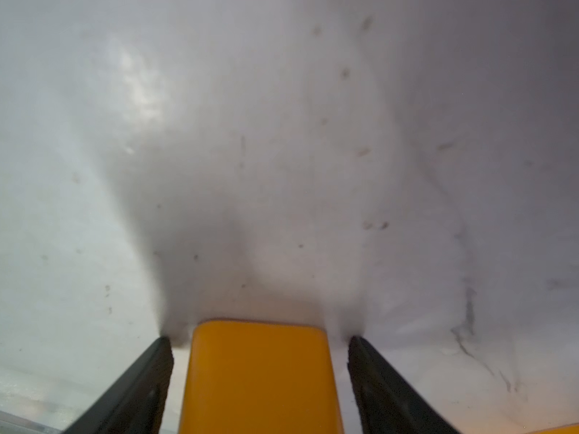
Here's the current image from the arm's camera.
Where along the depth axis is the strip at pixel (260, 383), counting from the camera? (Unit: cm) Number only.
7.5
What is the depth value of pixel (540, 320)? (Unit: cm) Number only.
9.1
In the actual world, the strip at pixel (260, 383) is how far from pixel (366, 342)? (Unit: cm) Number only.
4.2
How far away does pixel (61, 419) sit from the point where this was shot? (Unit: cm) Number only.
16.9
What is the depth value of pixel (265, 245)? (Unit: cm) Number only.
6.1
checking depth order, pixel (366, 342) or pixel (249, 251) nearer the camera?
pixel (249, 251)
How long would a straight line from pixel (321, 311) to pixel (249, 251) be? (Unit: cm) Number only.
3.5
Pixel (284, 401) is how far from the camera? (Unit: cm) Number only.
7.5
